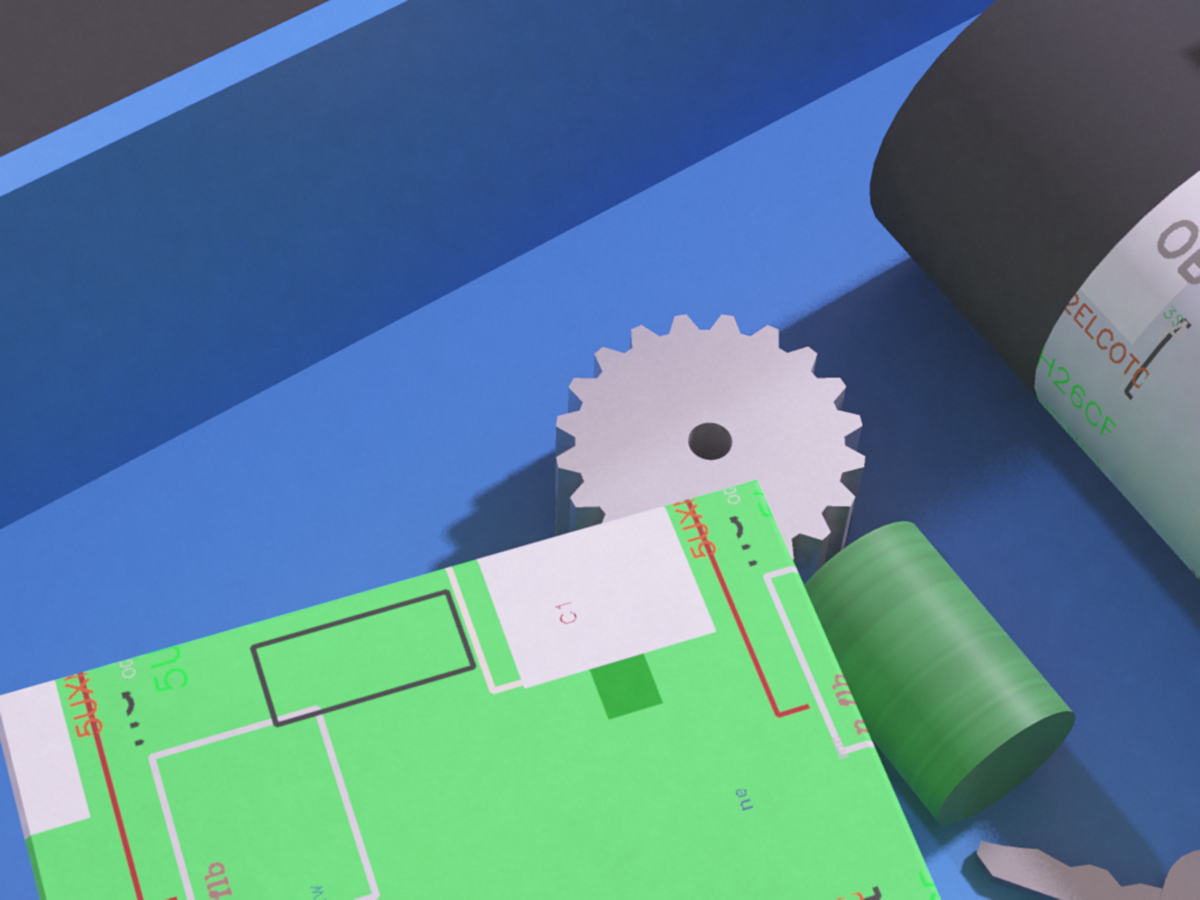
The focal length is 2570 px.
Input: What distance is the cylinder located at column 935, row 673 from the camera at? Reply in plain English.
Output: The cylinder located at column 935, row 673 sits 34.9 centimeters from the camera.
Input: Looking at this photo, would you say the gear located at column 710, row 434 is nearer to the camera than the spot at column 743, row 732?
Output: no
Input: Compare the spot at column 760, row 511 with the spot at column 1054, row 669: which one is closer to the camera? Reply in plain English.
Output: Between the spot at column 760, row 511 and the spot at column 1054, row 669, the one closer to the camera is the spot at column 760, row 511.
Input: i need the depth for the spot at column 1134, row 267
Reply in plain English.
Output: From where the picture was taken, the spot at column 1134, row 267 is about 35.2 centimeters away.
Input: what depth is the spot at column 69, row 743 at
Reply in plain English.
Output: As far as I can tell, the spot at column 69, row 743 is 29.5 centimeters from the camera.
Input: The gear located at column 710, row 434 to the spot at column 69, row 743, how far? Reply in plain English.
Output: The distance of the gear located at column 710, row 434 from the spot at column 69, row 743 is about 11.6 centimeters.
